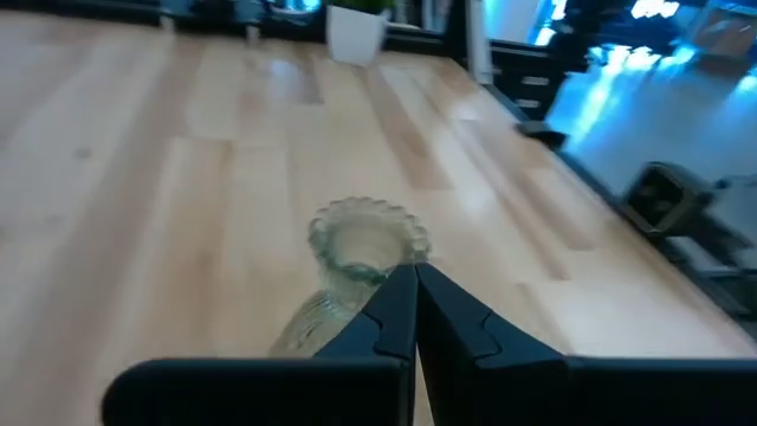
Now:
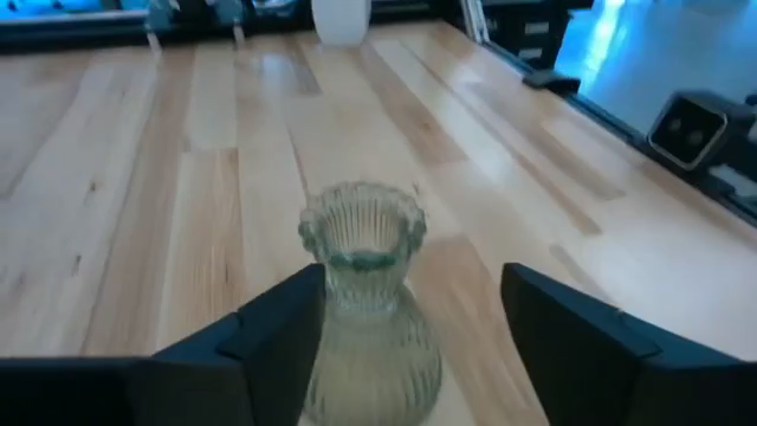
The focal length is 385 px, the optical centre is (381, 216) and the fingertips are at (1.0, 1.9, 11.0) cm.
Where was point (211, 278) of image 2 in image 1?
[187, 263]
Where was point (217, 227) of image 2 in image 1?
[201, 215]
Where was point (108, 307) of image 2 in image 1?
[82, 273]
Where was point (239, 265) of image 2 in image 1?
[217, 255]
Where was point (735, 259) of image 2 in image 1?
[682, 323]
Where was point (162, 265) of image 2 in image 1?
[142, 242]
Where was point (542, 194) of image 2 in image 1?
[517, 234]
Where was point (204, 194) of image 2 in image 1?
[193, 180]
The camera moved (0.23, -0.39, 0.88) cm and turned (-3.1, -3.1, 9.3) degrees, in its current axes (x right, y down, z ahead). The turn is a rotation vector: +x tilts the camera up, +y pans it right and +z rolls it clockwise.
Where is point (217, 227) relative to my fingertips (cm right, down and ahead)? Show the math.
Same point in image 1: (201, 215)
Lens distortion: small
Without the rotation = (201, 215) rotated by (3.1, 3.1, -9.3) degrees = (226, 221)
Parallax in x = 226 − 217 = 9 px, too small to triangulate
Estimated depth ≈ 25.5 cm
Right of the camera = (x − centre x) × depth ÷ focal length = (217 − 381) × 25.5 ÷ 385 = -10.9 cm
Down from the camera = (y − centre y) × depth ÷ focal length = (227 − 216) × 25.5 ÷ 385 = 0.7 cm
Offset = (right, down, depth) − fingertips = (-10.9, 0.7, 25.5) − (1.0, 1.9, 11.0) = (-11.9, -1.2, 14.5) cm
Between the fingers? no
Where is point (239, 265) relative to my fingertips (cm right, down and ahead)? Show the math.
Same point in image 1: (217, 255)
Lens distortion: small
Without the rotation = (217, 255) rotated by (3.1, 3.1, -9.3) degrees = (248, 257)
Parallax in x = 248 − 239 = 9 px, too small to triangulate
Estimated depth ≈ 23.0 cm
Right of the camera = (x − centre x) × depth ÷ focal length = (239 − 381) × 23.0 ÷ 385 = -8.5 cm
Down from the camera = (y − centre y) × depth ÷ focal length = (265 − 216) × 23.0 ÷ 385 = 2.9 cm
Offset = (right, down, depth) − fingertips = (-8.5, 2.9, 23.0) − (1.0, 1.9, 11.0) = (-9.5, 1.0, 12.0) cm
Between the fingers? no
